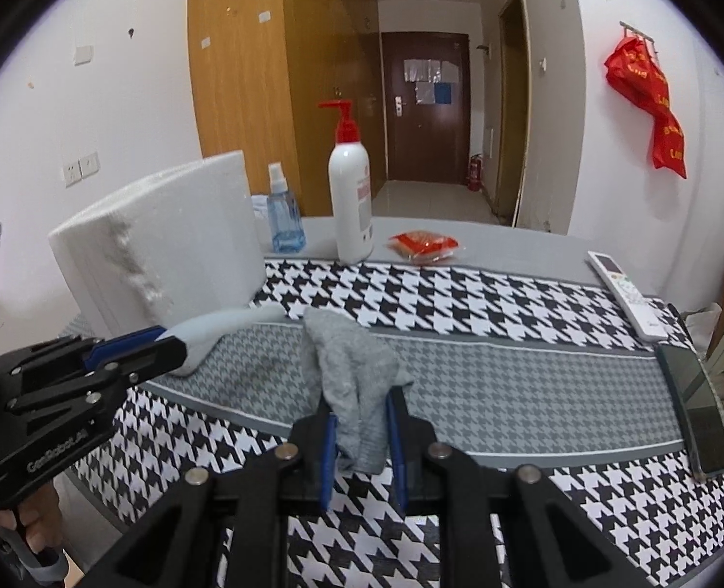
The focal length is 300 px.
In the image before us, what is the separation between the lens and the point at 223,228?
0.260 metres

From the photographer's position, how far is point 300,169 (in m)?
1.374

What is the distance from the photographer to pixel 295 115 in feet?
4.021

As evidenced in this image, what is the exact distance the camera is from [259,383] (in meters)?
0.225

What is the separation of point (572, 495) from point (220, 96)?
1.782 m

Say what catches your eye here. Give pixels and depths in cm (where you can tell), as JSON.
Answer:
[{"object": "blue spray bottle", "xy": [284, 214], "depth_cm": 38.8}, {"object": "red snack packet", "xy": [422, 244], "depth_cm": 36.0}, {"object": "white remote", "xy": [627, 292]}, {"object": "grey sock", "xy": [349, 371], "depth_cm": 10.5}, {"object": "white pump bottle", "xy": [350, 200], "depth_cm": 32.6}, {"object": "dark phone", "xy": [697, 405]}]

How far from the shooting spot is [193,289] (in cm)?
22.8

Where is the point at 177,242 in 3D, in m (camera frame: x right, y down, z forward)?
(-0.147, -0.044, 0.205)

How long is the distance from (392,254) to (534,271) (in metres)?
0.191

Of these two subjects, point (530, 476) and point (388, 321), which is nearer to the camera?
point (530, 476)

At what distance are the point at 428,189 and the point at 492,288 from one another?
3.313 m

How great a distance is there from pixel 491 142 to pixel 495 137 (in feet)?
0.916

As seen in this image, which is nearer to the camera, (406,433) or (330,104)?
(406,433)

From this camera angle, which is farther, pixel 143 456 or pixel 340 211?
pixel 340 211

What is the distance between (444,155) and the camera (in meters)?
3.360

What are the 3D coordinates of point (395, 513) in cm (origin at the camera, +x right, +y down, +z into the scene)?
(1.9, 12.5, 13.6)

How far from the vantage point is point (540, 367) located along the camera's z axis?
8.48 inches

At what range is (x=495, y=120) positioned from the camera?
236.2 cm
